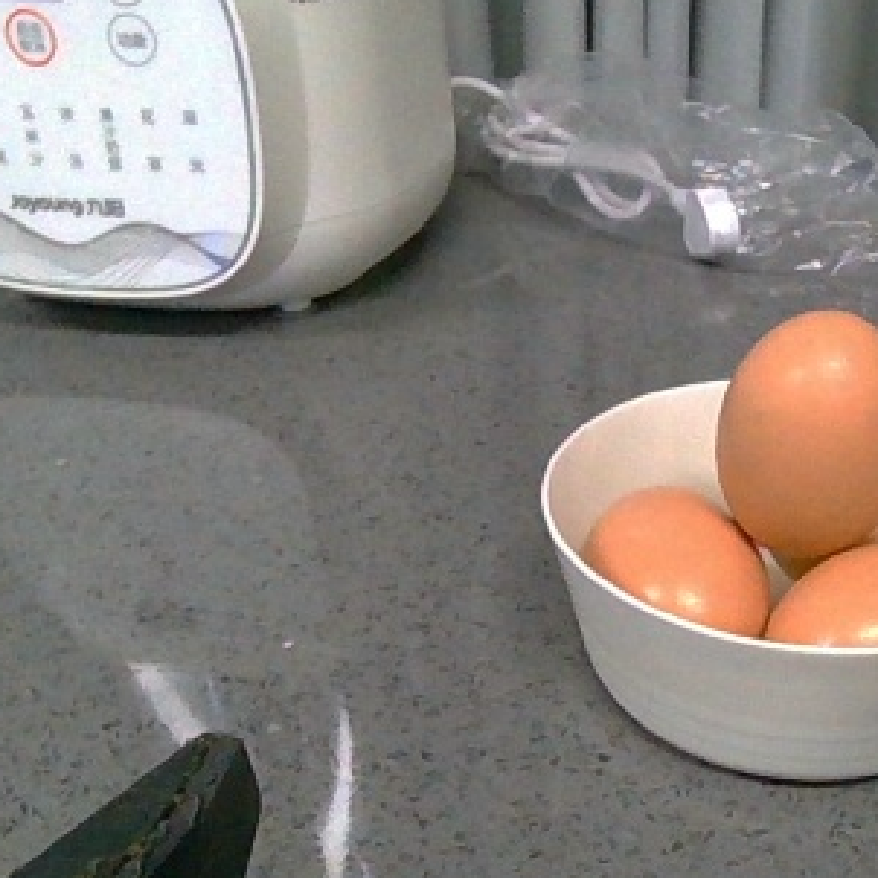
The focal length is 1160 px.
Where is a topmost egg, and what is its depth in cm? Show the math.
Position in the image: (818, 423)
Edges: (808, 560), (822, 313)
Span in pixels = sqrt((822 - 808)^2 + (560 - 313)^2) = 247 px
Actual span: about 5.3 cm
Depth = focal length * actual span / span in pixels = 1160 * 5.3 / 247 = 24.9 cm
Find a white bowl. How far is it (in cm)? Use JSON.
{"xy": [760, 707], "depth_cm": 22.8}
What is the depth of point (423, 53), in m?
0.489
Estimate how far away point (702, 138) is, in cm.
53.7
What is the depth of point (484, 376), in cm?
43.1
